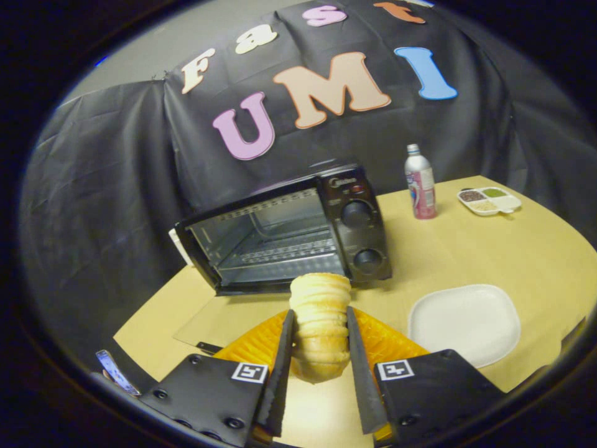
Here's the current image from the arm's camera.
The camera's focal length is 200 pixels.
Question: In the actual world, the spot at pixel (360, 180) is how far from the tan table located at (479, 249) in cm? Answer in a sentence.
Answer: The distance separating the spot at pixel (360, 180) and the tan table located at (479, 249) is roughly 27.2 cm.

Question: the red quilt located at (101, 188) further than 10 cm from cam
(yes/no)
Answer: This photo doesn't show any red quilt.

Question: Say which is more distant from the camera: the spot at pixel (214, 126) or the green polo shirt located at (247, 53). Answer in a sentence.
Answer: I don't see any green polo shirt in this image.

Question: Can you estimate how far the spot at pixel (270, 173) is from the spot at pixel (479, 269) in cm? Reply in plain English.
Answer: Straight-line distance, the spot at pixel (479, 269) to the spot at pixel (270, 173): 77.3 cm.

